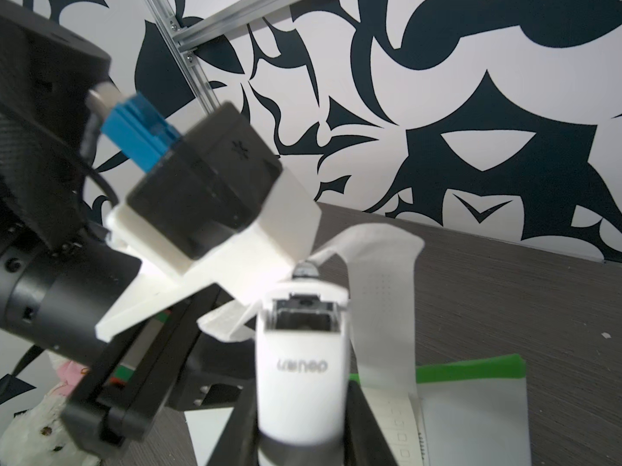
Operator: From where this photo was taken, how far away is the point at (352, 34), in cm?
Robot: 43.0 centimetres
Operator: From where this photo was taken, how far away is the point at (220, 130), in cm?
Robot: 7.7 centimetres
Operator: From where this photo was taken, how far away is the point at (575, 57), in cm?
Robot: 30.5 centimetres
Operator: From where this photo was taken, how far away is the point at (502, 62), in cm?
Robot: 34.5 centimetres
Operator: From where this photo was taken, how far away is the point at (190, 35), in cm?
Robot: 60.1 centimetres
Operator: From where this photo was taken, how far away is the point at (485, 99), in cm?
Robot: 38.1 centimetres
